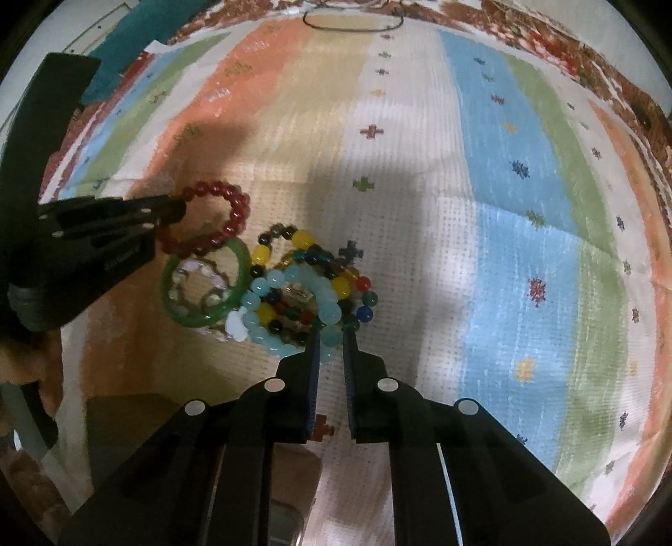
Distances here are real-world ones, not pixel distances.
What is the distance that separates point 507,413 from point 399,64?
363 millimetres

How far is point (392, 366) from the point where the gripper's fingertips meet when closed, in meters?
0.041

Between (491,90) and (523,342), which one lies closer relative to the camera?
(523,342)

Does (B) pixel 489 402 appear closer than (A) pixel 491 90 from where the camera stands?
Yes

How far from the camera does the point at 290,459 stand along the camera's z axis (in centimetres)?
13.2

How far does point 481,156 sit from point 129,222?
258 millimetres

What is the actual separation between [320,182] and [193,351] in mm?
154

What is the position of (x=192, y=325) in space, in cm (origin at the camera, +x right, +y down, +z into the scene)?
(-9.6, 3.4, 15.4)

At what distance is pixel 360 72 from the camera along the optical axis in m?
0.224

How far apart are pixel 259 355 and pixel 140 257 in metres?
0.096

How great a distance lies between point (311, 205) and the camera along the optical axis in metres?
0.180

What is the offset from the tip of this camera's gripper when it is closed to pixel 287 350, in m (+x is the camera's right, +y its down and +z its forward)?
(-0.030, 0.009, 0.020)

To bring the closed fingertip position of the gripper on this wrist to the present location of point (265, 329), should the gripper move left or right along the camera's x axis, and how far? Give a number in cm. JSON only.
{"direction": "left", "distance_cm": 4.5}

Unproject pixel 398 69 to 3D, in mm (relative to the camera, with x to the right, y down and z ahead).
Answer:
(74, -240, 225)

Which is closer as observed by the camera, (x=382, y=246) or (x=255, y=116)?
(x=382, y=246)

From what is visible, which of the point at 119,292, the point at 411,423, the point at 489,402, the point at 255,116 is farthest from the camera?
the point at 255,116

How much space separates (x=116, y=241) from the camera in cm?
8.0

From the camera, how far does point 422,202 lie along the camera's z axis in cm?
17.1

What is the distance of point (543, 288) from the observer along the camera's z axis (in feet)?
0.485

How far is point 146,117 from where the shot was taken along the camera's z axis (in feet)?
0.790

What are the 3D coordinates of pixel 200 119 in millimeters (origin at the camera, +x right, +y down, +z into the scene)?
(-149, -172, 219)

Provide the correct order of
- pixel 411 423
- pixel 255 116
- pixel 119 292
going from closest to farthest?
pixel 411 423 → pixel 119 292 → pixel 255 116

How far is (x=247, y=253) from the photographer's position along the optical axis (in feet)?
0.570

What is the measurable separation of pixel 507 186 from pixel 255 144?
22.1 cm

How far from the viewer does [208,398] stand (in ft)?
0.483

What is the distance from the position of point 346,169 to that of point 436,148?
8.1 centimetres

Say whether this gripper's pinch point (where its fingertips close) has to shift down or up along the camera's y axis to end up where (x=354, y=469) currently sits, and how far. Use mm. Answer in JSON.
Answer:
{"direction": "down", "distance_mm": 85}
